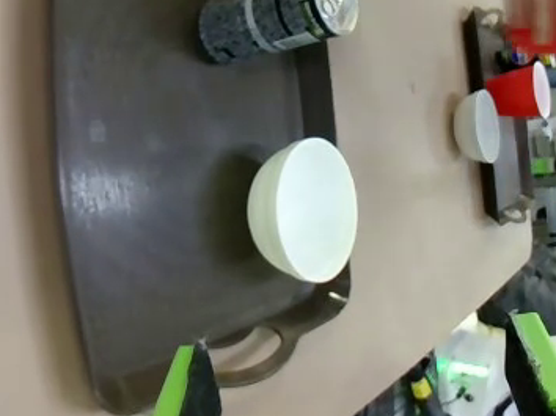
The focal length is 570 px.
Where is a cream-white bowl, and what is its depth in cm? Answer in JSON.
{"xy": [302, 195], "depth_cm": 42.1}
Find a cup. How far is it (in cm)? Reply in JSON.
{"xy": [519, 93], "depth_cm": 99.4}
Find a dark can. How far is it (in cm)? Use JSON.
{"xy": [302, 7], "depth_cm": 35.5}
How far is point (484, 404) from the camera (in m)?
1.076
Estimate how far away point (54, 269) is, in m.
0.296
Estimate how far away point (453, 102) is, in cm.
89.0
